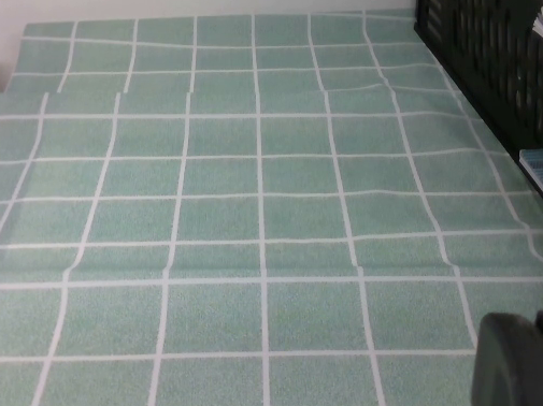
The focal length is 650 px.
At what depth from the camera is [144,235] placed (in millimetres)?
357

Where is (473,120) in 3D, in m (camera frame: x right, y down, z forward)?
(0.137, -0.056, 0.443)

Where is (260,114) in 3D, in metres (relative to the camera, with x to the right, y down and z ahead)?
(-0.007, -0.061, 0.448)

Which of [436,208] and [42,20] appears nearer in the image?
[436,208]

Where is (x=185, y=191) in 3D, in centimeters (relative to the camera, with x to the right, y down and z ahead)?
(-5.1, -0.7, 38.6)

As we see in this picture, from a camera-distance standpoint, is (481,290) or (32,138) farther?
(32,138)

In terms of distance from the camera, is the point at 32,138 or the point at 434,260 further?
the point at 32,138

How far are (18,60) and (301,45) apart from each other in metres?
0.221

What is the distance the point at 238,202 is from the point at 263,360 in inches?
4.38

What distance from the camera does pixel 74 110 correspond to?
449 millimetres

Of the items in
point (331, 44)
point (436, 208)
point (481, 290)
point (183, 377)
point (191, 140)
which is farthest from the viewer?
point (331, 44)

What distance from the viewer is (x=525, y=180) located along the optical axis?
0.391 metres

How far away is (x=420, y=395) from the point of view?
280mm

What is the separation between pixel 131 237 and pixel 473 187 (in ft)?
0.656

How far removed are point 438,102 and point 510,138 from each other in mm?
64

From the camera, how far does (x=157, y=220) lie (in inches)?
14.46

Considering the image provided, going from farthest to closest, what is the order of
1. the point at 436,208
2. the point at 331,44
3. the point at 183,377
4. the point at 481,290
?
the point at 331,44 → the point at 436,208 → the point at 481,290 → the point at 183,377

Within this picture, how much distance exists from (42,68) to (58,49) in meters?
0.025

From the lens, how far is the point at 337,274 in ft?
1.095

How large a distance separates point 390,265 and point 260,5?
0.308 m

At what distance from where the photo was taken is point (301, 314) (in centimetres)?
31.4

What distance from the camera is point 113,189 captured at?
1.271 ft

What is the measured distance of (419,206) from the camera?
1.229ft
